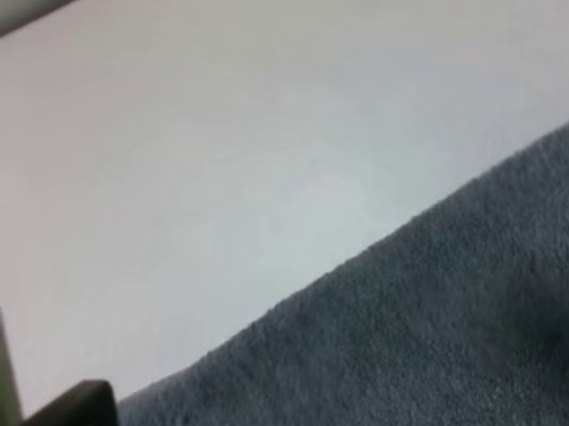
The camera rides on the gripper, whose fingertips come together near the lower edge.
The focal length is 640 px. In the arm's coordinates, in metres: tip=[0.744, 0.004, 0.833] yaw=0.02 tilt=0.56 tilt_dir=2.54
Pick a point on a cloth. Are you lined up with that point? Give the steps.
Cloth: at (443, 375)
Spot straight below the gripper: (483, 339)
Offset right in the picture ≈ -0.012 m
Offset up in the picture ≈ -0.013 m
Picture right, in the arm's axes = (cos(yaw), sin(yaw)) = (cos(0.02), sin(0.02)) = (1.000, 0.020)
Picture up, in the arm's axes = (-sin(yaw), cos(yaw)) = (-0.020, 1.000)
Move = offset right × picture right + offset up × picture up = -0.012 × (1.000, 0.020) + (-0.013) × (-0.020, 1.000) = (-0.012, -0.013) m
Target = tip + move = (0.744, 0.004) + (-0.012, -0.013) = (0.732, -0.009) m
Length of the move = √((-0.012)² + (-0.013)²) = 0.018 m
Lined up (within 0.02 m)? 0.018 < 0.02, so yes
